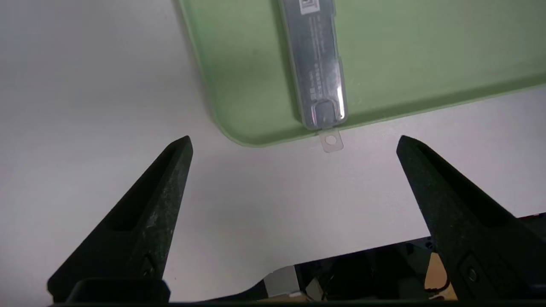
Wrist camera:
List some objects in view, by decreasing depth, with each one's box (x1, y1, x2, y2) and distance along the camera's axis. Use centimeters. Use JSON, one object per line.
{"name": "green tray", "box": [180, 0, 546, 146], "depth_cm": 21.4}
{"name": "clear plastic case", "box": [279, 0, 348, 130], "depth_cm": 18.8}

